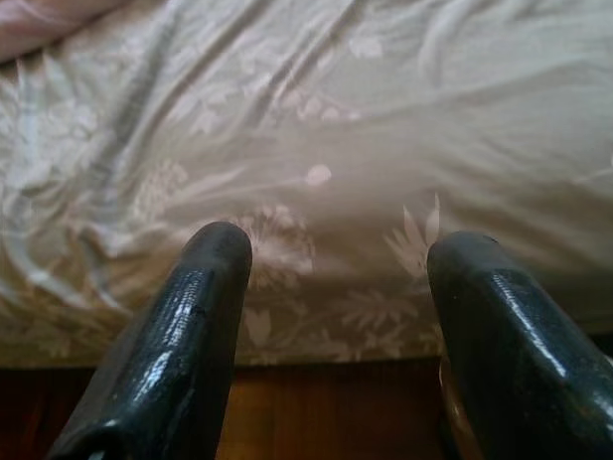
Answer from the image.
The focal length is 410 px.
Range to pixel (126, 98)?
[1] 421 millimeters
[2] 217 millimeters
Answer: 1
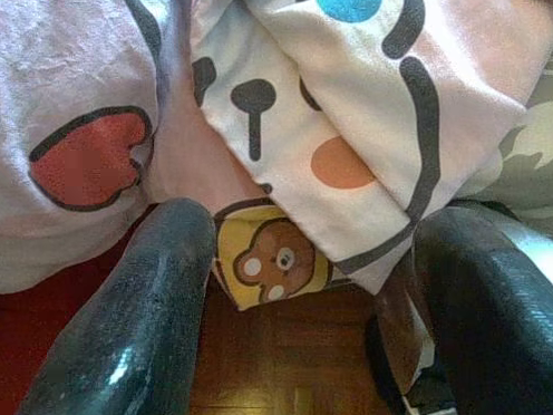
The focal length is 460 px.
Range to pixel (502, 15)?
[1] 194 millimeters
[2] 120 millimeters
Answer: 1
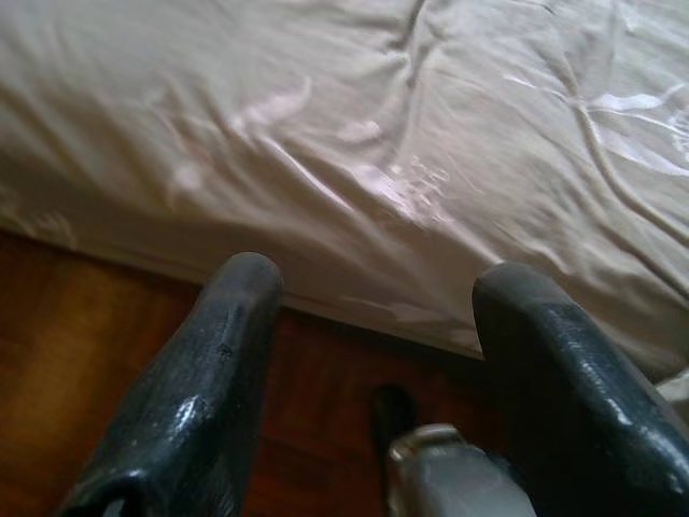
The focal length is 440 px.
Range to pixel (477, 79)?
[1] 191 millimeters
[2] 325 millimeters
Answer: 2
